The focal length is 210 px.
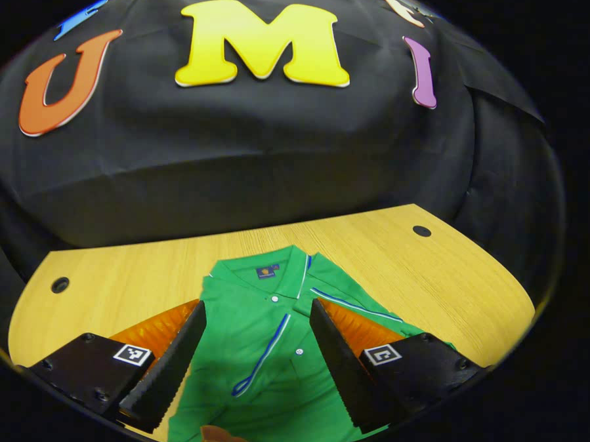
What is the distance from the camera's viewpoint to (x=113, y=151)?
0.26 m

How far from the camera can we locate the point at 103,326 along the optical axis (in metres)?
0.17

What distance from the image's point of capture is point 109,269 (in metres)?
0.27

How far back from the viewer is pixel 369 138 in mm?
425

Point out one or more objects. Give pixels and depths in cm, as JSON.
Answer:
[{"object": "wooden table", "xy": [434, 269], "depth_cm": 32.6}, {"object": "green polo shirt", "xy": [273, 348], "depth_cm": 19.5}, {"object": "black cloth wall", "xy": [237, 165], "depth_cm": 36.3}]

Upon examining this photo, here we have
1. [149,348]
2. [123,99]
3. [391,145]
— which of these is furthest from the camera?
[391,145]

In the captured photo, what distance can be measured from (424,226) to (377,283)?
279 millimetres

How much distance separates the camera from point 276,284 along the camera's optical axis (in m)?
0.29

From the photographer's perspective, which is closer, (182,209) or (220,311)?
(220,311)

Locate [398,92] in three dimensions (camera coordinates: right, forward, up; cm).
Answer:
(27.9, 38.6, 35.9)

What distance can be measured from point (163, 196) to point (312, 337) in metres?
0.37

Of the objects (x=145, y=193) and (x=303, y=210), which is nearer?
(x=145, y=193)

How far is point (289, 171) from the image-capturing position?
40.6 centimetres

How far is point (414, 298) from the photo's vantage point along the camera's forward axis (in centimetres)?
27.1

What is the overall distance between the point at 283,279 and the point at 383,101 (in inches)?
19.07

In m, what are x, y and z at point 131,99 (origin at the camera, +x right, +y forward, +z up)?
(-0.287, 0.232, 0.262)

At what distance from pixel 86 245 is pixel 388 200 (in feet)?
2.74

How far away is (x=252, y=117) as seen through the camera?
1.069 ft
